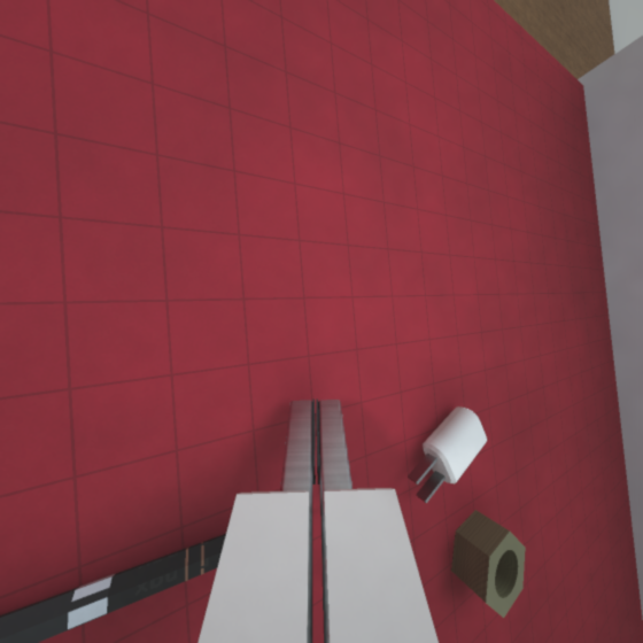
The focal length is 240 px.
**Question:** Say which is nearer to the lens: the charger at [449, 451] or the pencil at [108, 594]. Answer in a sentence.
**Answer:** The pencil is closer.

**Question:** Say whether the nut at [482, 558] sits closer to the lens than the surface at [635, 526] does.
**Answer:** Yep.

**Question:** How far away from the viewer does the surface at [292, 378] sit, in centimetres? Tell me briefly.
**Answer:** Somewhere near 11.0 centimetres.

